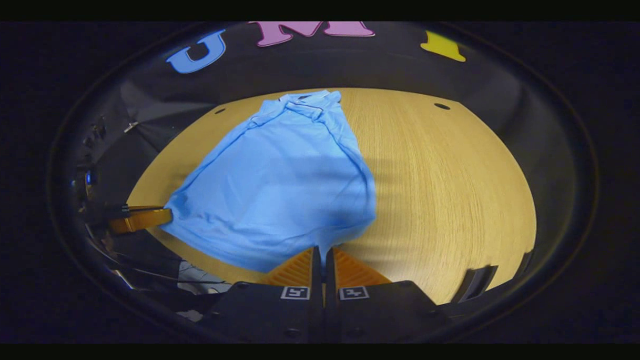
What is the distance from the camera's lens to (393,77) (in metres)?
0.507

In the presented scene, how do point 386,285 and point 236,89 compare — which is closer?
point 386,285

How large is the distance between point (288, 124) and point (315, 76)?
0.372 metres

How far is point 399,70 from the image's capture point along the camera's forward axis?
469 millimetres

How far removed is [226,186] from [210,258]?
0.512ft

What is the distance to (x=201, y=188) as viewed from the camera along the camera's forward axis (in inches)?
11.43

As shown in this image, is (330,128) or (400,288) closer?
(400,288)

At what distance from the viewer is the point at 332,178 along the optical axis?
272 mm

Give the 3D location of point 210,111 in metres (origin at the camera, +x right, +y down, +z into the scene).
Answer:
(-0.622, -0.447, 0.735)

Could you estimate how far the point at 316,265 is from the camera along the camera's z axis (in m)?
0.108

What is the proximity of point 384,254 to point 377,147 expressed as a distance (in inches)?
8.82

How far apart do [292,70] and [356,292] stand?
79.1 centimetres

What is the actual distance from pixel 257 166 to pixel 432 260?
342 millimetres

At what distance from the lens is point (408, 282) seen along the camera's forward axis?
6.8 centimetres

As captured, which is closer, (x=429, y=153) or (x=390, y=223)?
(x=390, y=223)

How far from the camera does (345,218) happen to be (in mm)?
219

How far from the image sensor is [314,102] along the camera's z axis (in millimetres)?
494

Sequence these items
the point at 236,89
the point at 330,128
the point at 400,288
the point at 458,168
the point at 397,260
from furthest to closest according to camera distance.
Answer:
the point at 236,89, the point at 330,128, the point at 458,168, the point at 397,260, the point at 400,288

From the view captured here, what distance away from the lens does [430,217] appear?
19.5cm

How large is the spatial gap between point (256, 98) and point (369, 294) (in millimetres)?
870

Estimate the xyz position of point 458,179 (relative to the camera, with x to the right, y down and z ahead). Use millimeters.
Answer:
(249, -2, 228)

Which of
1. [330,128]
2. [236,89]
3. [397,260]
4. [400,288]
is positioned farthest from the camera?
[236,89]

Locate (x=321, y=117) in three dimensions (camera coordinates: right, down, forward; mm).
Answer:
(2, -183, 409)
